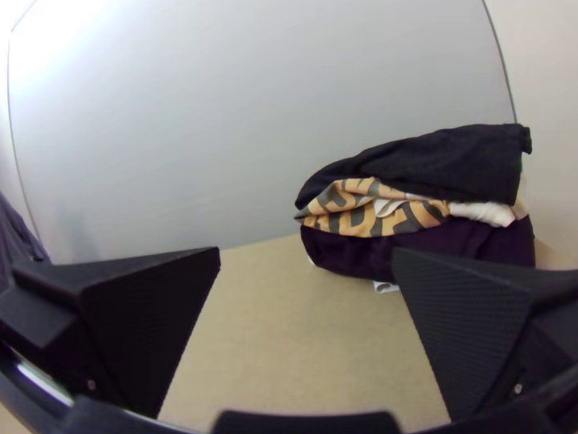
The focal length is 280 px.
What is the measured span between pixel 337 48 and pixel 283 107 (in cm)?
19.3

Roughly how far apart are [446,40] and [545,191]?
556 mm

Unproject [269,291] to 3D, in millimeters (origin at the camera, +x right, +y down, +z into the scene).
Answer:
(-30, 109, 397)

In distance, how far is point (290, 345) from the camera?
0.28 metres

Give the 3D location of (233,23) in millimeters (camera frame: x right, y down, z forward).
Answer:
(-147, -469, 555)

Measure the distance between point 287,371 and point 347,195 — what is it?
0.714 ft

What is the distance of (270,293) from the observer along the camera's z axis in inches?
15.44

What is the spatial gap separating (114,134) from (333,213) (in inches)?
28.02

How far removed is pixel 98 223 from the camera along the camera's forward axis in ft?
2.62

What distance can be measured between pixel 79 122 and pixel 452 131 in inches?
39.92

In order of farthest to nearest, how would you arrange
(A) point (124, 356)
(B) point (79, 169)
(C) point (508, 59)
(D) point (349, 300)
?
1. (B) point (79, 169)
2. (C) point (508, 59)
3. (D) point (349, 300)
4. (A) point (124, 356)

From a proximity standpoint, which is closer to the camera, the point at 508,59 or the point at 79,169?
the point at 508,59

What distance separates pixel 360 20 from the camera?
522 millimetres

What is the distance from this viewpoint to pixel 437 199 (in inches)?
10.48

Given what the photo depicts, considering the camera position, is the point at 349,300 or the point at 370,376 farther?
the point at 349,300

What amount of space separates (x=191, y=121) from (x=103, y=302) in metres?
0.69

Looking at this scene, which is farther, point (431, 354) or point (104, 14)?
point (104, 14)

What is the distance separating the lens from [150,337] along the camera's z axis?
0.07 meters

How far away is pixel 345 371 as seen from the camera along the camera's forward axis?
0.733 ft

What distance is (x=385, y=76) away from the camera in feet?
1.85

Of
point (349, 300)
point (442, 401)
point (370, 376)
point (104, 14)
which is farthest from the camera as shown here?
point (104, 14)

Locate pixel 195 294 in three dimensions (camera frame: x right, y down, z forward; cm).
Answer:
(-3.2, 2.7, 8.8)

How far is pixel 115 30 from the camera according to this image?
57.8 centimetres
